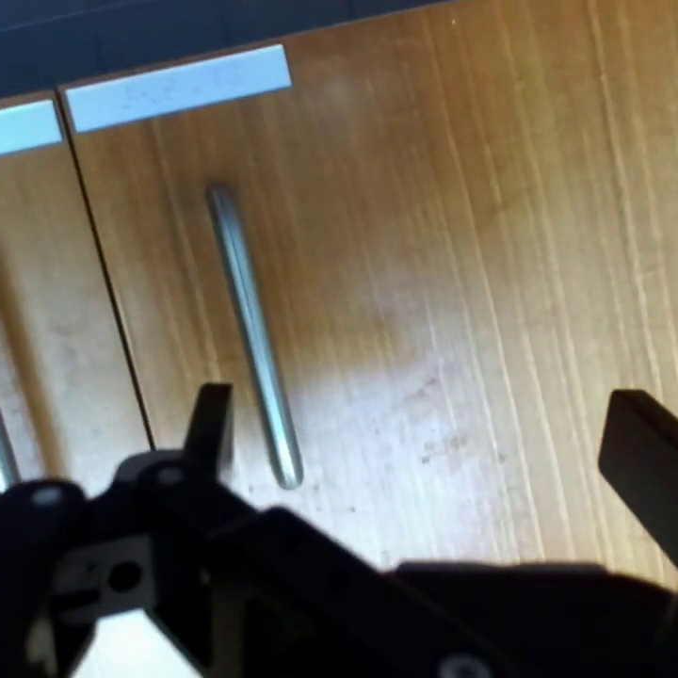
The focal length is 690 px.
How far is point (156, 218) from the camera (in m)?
0.24
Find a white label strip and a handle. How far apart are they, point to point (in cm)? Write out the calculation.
White label strip: at (137, 97), depth ≈ 23.8 cm
Handle: at (229, 234), depth ≈ 21.1 cm
Offset across the image ≈ 6.2 cm
Depth offset = 23.8 − 21.1 = 2.7 cm
Distance = √(offset across the image² + depth offset²) = √(6.2² + 2.7²) = 6.8 cm
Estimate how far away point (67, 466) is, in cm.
25.1
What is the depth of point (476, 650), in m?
0.07
